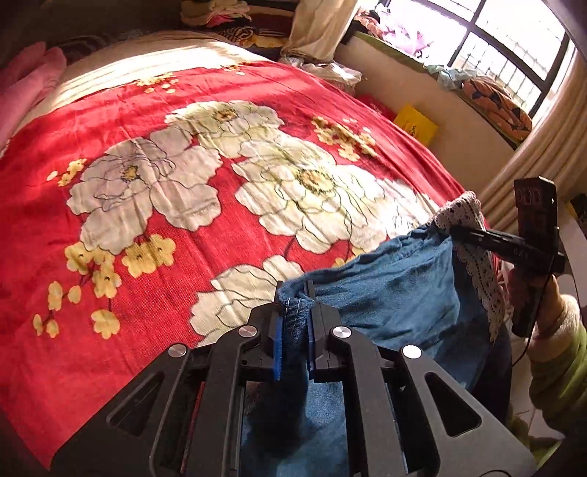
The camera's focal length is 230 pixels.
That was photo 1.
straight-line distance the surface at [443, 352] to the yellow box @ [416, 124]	139 cm
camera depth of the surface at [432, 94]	107 cm
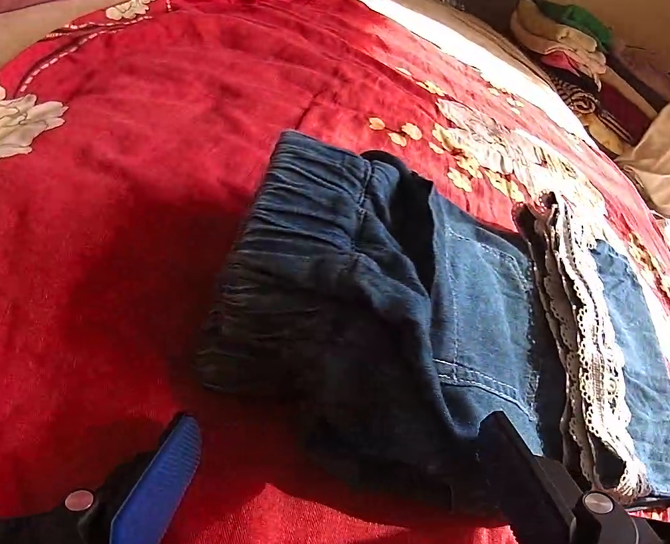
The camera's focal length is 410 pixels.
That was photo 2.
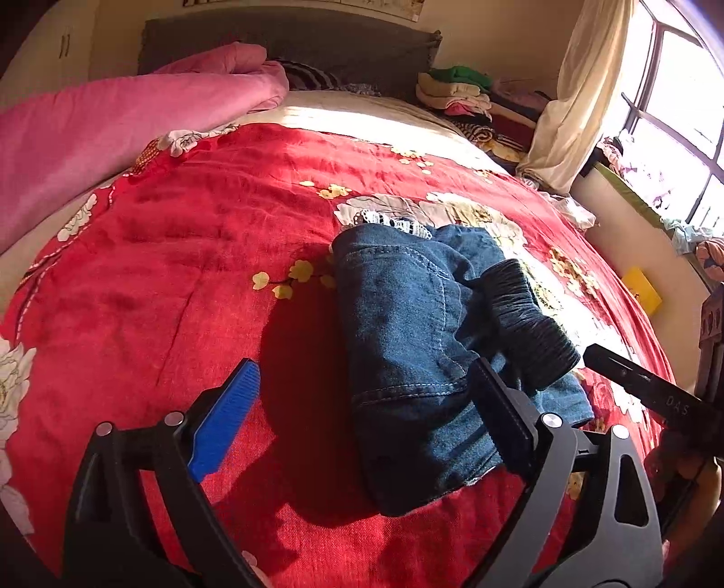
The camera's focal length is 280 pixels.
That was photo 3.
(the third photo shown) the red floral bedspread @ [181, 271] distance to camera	19 cm
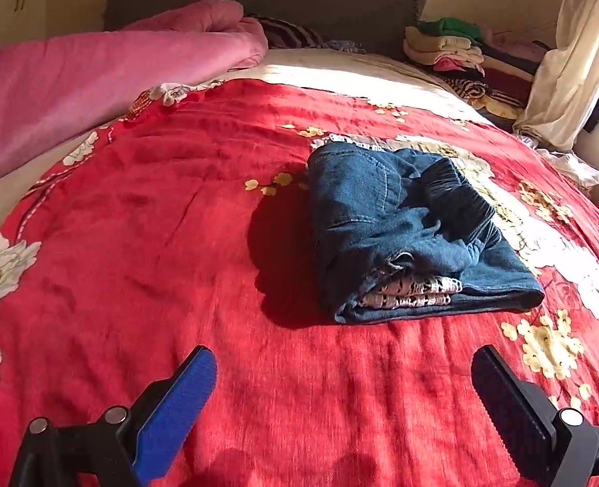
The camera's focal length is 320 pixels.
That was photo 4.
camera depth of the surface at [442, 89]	104 cm
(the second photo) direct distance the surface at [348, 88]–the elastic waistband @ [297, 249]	24 cm
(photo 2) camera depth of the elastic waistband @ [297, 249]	12 cm
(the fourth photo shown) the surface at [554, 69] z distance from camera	115 cm
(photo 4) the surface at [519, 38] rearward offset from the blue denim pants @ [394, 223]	121 cm
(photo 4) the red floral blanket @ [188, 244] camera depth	24 cm
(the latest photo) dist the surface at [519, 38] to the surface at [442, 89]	124 cm
